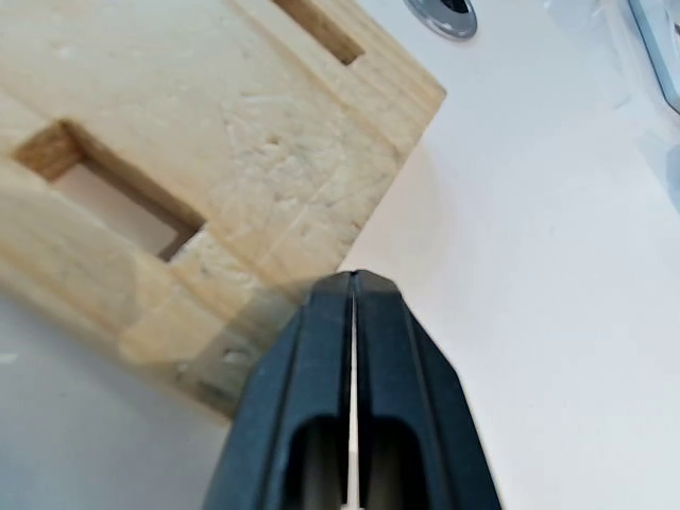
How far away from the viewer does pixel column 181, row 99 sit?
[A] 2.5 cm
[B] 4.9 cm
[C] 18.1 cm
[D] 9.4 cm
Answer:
D
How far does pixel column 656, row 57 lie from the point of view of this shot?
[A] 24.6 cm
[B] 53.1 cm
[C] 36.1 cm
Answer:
C
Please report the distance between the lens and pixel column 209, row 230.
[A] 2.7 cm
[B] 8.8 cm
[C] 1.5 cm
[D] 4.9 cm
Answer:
B
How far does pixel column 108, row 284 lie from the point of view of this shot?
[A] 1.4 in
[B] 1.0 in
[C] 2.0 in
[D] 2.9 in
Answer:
D
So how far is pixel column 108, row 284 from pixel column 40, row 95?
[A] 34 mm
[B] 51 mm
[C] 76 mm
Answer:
B
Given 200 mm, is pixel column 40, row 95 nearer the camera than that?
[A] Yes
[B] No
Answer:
A
